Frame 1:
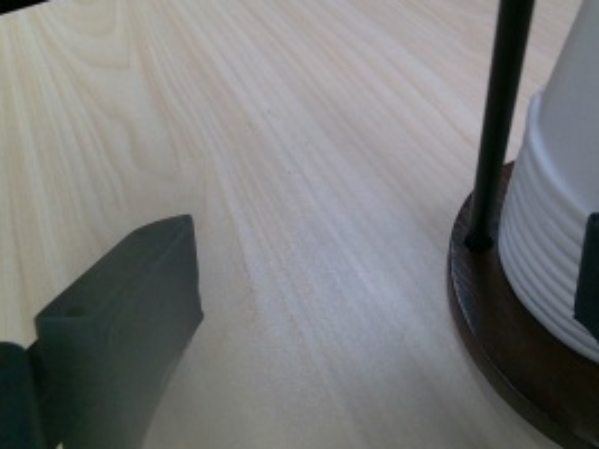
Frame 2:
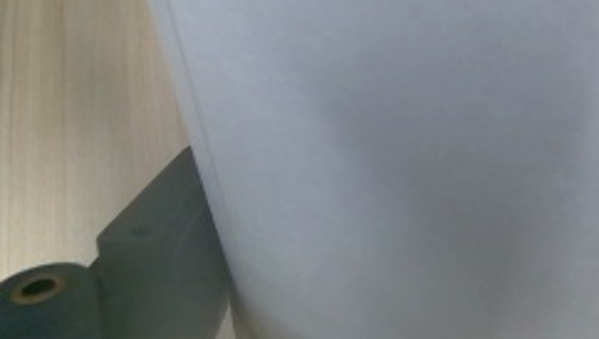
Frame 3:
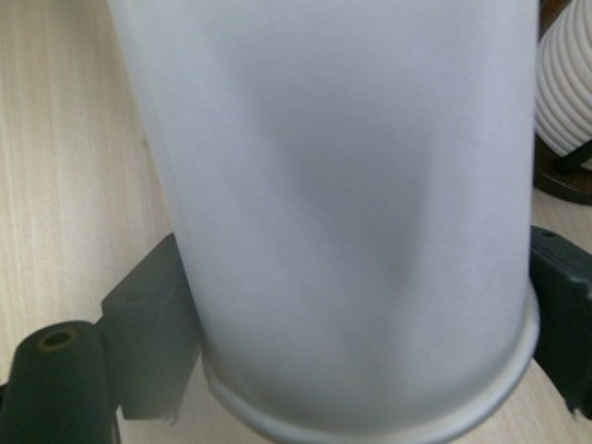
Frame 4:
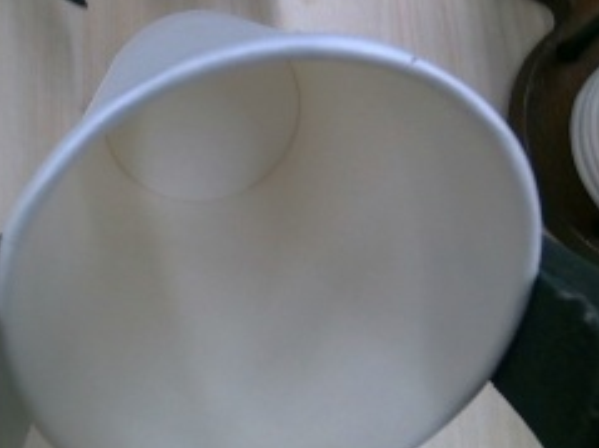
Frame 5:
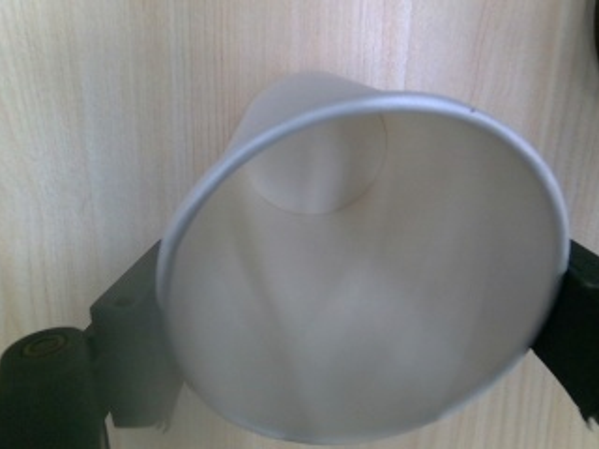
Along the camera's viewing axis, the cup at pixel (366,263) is 12.6 centimetres out.
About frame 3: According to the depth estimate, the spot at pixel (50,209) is 18.2 centimetres from the camera.
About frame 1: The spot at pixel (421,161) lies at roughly 18.4 centimetres from the camera.
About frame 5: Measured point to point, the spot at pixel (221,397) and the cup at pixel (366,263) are 6.4 centimetres apart.
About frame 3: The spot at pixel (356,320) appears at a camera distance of 6.2 centimetres.
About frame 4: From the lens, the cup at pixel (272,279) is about 12.2 centimetres away.
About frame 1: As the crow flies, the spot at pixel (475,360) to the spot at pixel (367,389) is 3.1 centimetres.
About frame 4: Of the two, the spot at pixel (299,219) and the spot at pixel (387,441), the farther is the spot at pixel (299,219).
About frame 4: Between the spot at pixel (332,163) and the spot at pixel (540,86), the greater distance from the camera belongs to the spot at pixel (540,86).
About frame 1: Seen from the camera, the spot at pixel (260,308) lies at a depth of 15.4 centimetres.
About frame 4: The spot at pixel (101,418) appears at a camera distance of 7.7 centimetres.
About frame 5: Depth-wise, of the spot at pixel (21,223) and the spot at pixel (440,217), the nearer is the spot at pixel (440,217).
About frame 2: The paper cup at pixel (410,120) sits 5.3 centimetres from the camera.
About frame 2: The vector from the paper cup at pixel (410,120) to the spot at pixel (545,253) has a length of 2.4 centimetres.
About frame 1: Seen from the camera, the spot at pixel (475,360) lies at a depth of 13.1 centimetres.
